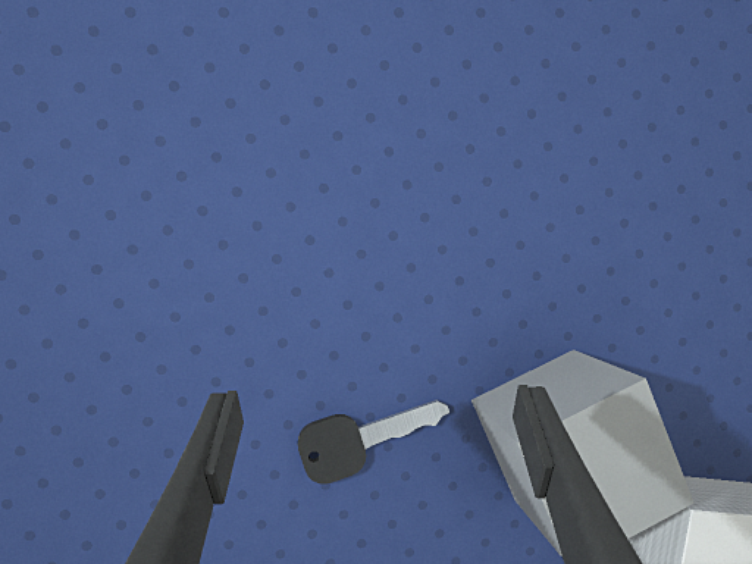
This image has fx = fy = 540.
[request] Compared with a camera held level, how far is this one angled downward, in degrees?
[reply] Approx. 81 deg.
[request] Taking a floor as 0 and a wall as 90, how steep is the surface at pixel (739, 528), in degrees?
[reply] Approx. 0 deg.
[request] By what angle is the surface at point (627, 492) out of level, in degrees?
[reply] Approx. 0 deg.
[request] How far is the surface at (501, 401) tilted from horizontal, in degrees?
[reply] Approx. 90 deg.
